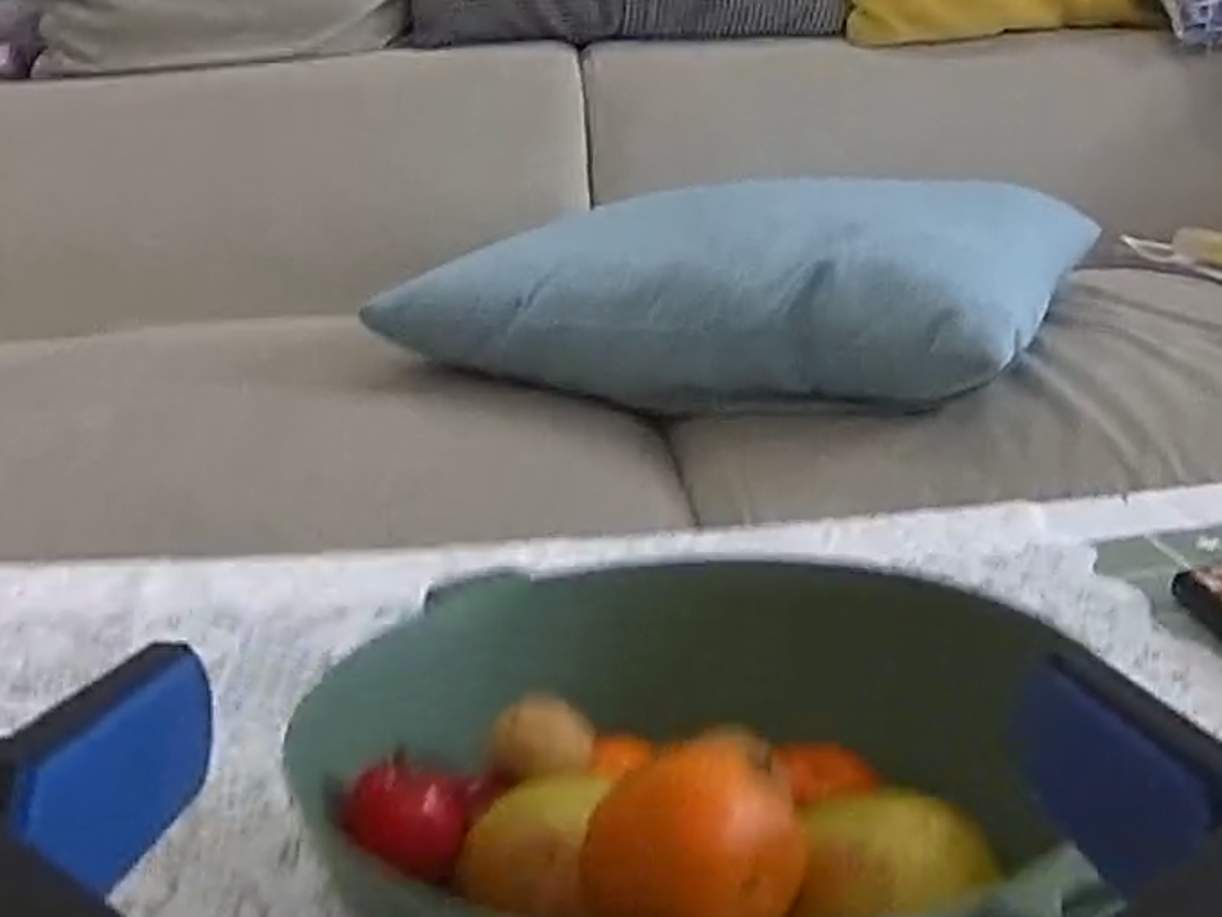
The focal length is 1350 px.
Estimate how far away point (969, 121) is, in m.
1.425
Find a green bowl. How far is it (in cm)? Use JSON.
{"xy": [892, 666], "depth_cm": 37.2}
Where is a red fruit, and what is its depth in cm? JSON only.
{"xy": [403, 811], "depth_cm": 30.5}
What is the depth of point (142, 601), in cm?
59.0
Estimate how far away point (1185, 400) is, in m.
0.830
